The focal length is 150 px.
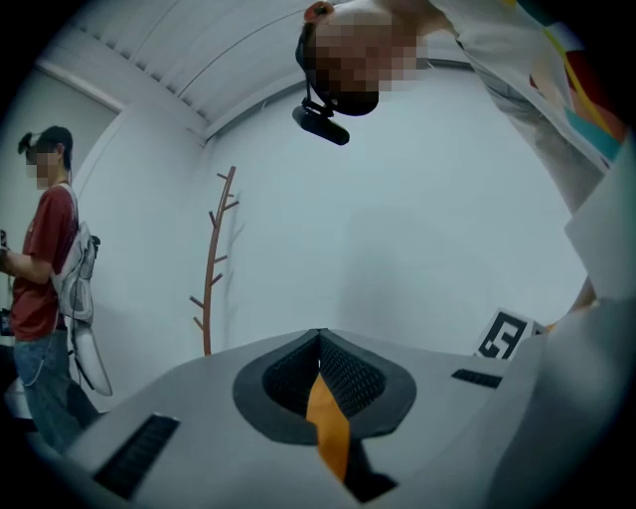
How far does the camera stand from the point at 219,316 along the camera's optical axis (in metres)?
0.79

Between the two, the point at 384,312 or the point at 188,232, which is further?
the point at 188,232

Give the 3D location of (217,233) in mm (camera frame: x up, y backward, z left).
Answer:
(111, -661, 501)

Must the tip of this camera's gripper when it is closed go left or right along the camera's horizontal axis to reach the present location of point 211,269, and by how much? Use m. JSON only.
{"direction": "left", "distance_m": 0.509}

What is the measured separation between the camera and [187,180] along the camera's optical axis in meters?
1.16

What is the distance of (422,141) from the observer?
0.56 m

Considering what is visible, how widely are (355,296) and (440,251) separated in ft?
1.23

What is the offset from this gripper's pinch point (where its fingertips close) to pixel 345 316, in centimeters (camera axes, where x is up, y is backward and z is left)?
(-18.7, -44.6, -9.9)

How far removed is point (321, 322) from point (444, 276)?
0.51 metres

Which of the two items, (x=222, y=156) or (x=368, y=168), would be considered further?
(x=222, y=156)

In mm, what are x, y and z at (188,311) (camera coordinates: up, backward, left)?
(-446, -924, 1023)

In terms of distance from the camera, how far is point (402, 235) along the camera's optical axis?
21.11 inches

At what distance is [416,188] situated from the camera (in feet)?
1.78

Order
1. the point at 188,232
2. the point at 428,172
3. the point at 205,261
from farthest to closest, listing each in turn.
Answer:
the point at 188,232
the point at 205,261
the point at 428,172

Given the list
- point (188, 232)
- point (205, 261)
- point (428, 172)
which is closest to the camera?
point (428, 172)

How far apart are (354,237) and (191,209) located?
60.12 inches

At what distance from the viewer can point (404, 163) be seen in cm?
57.7

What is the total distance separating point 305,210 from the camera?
704 millimetres

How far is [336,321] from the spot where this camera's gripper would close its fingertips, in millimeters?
505

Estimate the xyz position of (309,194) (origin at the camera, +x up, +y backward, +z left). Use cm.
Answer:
(30.5, -71.6, 4.2)

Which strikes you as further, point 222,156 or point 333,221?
point 222,156

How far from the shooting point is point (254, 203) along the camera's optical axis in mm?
842

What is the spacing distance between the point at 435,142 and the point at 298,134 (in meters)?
0.83

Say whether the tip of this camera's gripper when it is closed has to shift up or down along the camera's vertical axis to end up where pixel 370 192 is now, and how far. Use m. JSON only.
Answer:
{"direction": "up", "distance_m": 0.331}

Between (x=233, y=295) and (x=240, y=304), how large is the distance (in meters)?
0.08

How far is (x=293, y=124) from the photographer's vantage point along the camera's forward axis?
0.90 m

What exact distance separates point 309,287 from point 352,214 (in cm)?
36.5
